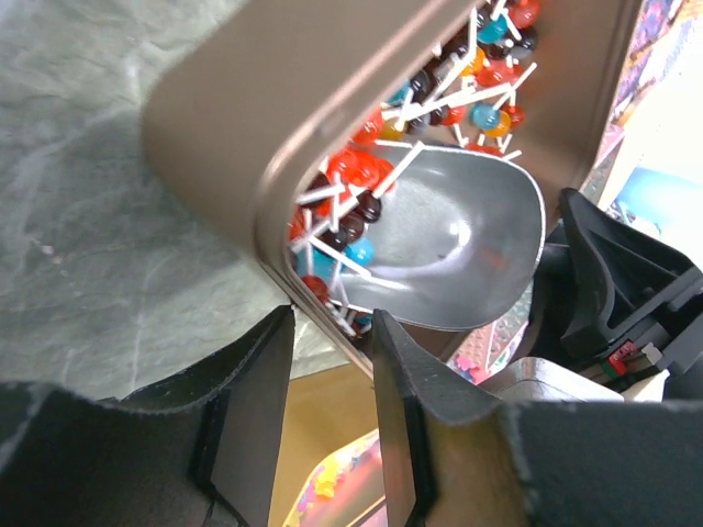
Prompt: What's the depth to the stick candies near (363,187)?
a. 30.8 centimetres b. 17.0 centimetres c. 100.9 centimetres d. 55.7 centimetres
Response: b

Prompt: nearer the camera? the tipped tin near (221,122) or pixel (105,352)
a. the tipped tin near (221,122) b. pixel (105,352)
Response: a

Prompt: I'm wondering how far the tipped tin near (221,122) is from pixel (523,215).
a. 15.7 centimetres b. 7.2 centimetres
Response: a

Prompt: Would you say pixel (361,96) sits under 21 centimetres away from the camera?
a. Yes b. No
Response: a

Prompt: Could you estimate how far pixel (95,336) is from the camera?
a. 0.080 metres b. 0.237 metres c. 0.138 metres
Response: c

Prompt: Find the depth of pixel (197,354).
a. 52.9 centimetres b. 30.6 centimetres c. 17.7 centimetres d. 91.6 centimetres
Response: c

